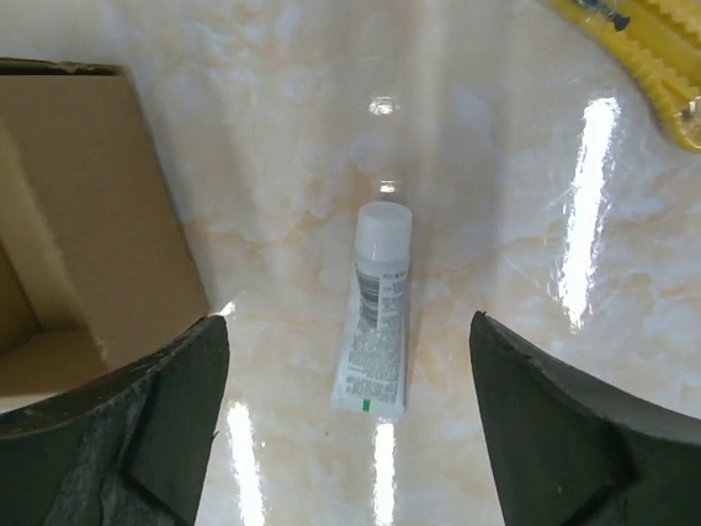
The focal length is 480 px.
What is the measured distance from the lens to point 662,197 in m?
0.165

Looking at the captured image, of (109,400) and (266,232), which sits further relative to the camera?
(266,232)

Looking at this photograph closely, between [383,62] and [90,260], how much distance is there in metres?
0.122

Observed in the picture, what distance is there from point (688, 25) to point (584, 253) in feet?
0.258

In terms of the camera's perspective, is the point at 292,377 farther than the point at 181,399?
Yes

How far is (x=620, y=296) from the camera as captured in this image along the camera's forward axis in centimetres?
18.1

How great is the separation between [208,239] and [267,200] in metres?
0.034

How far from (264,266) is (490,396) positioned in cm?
11.7

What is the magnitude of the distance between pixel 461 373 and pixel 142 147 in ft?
0.530

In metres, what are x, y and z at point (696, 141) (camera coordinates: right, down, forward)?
(0.111, -0.039, 0.150)

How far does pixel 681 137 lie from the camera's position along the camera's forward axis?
151mm

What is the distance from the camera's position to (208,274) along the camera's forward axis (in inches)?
8.56

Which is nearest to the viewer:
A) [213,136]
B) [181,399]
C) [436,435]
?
[181,399]

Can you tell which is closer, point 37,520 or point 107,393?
point 37,520

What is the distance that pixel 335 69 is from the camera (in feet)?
0.574

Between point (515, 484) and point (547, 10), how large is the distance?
0.143 m

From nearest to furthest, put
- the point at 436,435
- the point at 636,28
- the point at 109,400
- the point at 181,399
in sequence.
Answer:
the point at 109,400 → the point at 181,399 → the point at 636,28 → the point at 436,435

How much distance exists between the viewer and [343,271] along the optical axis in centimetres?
20.2

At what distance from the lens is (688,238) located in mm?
168

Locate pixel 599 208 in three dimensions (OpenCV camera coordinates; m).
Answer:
(0.090, -0.020, 0.171)

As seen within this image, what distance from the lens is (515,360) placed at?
0.347 feet

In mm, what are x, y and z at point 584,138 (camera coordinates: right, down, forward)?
(81, -43, 164)

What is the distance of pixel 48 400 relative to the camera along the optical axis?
8.7 cm
